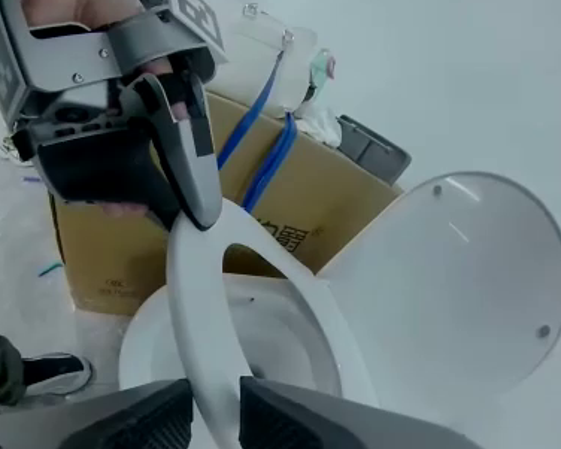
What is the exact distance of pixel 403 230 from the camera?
42.4 cm

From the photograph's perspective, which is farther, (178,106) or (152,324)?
(152,324)

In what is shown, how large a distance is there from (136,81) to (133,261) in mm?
458

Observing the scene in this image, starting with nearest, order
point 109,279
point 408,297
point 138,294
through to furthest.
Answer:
1. point 408,297
2. point 109,279
3. point 138,294

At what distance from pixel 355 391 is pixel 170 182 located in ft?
1.400

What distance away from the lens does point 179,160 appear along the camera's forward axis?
13.3cm

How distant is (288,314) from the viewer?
462mm

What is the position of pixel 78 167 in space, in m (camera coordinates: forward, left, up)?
(0.112, 0.129, 0.045)

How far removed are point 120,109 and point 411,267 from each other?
0.456 m

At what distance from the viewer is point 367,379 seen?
0.361 metres

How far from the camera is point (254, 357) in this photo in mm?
482

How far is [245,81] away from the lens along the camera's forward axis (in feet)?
1.327

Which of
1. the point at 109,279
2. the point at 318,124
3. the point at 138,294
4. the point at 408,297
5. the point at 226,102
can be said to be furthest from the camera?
the point at 318,124

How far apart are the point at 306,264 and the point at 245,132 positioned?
46.1 cm

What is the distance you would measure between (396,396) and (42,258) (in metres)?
1.047

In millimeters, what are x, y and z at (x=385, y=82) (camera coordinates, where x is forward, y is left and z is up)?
(809, -411, 528)

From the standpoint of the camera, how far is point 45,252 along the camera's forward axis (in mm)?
508

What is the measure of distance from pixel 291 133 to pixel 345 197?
9.26 inches

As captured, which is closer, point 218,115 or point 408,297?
point 218,115

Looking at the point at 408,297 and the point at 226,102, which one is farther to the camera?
the point at 408,297

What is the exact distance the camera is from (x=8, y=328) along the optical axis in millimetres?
296

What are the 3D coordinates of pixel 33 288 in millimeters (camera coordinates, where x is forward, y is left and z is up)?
(415, 761, -173)

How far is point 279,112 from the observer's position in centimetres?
46.0
